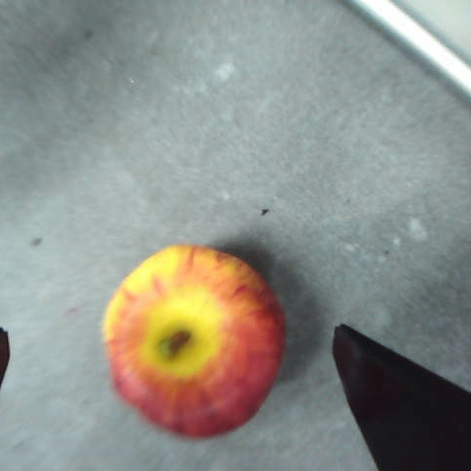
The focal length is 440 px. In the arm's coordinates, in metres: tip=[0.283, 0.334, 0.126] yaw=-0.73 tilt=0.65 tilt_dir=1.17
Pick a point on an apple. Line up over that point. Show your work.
Apple: at (192, 340)
Going straight down, the gripper lands at: (194, 340)
Offset right in the picture ≈ -0.001 m
Offset up in the picture ≈ 0.001 m
Picture right, in the arm's axes = (cos(yaw), sin(yaw)) = (cos(-0.73), sin(-0.73)) = (0.745, -0.667)
Picture up, in the arm's axes = (-sin(yaw), cos(yaw)) = (0.667, 0.745)
Move = offset right × picture right + offset up × picture up = -0.001 × (0.745, -0.667) + 0.001 × (0.667, 0.745) = (0.000, 0.001) m
New position = tip + move = (0.283, 0.334) + (0.000, 0.001) = (0.283, 0.335) m
Distance to move = √(0.000² + 0.001²) = 0.001 m
Lined up before the move (within 0.02 m)? 0.001 < 0.02, so yes
